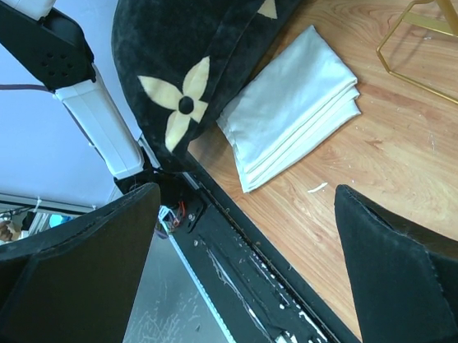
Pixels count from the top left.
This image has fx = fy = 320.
For the white cloth, is its width over 17 inches? (yes/no) No
